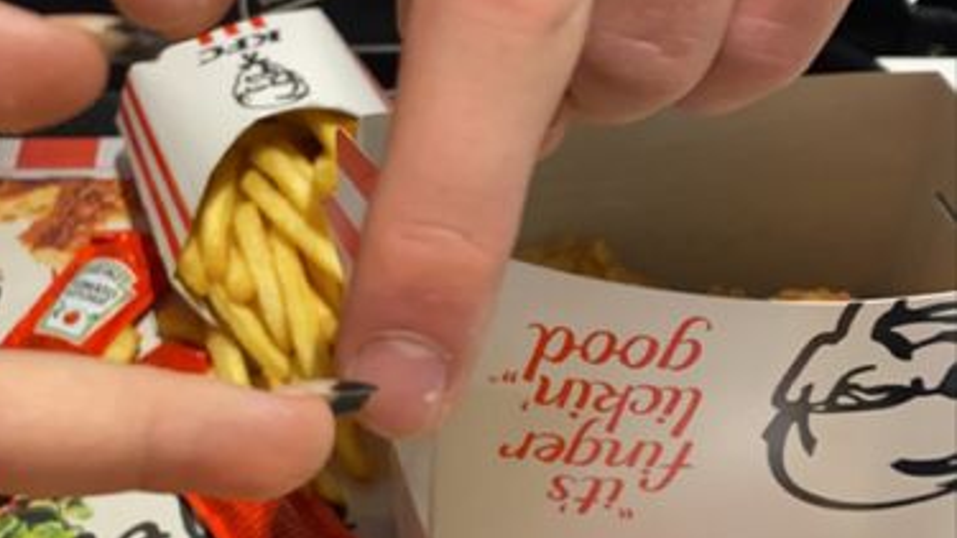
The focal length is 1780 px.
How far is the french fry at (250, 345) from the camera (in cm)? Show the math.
Edges: (209, 296), (287, 382)
True span ≈ 2.8 cm
Span in pixels = √((287 − 209)² + (382 − 296)²) = 116 px
Distance = focal length × true span / span in pixels = 1780 × 2.8 / 116 = 43.0 cm
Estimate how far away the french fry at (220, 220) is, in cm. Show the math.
Edges: (231, 155), (215, 282)
True span ≈ 3.2 cm
Span in pixels = √((231 − 215)² + (282 − 155)²) = 128 px
Distance = focal length × true span / span in pixels = 1780 × 3.2 / 128 = 44.5 cm
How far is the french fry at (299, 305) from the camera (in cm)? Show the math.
Edges: (279, 237), (311, 376)
True span ≈ 3.4 cm
Span in pixels = √((311 − 279)² + (376 − 237)²) = 143 px
Distance = focal length × true span / span in pixels = 1780 × 3.4 / 143 = 42.3 cm
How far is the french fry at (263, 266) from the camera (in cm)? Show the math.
Edges: (241, 201), (285, 349)
True span ≈ 3.7 cm
Span in pixels = √((285 − 241)² + (349 − 201)²) = 154 px
Distance = focal length × true span / span in pixels = 1780 × 3.7 / 154 = 42.8 cm
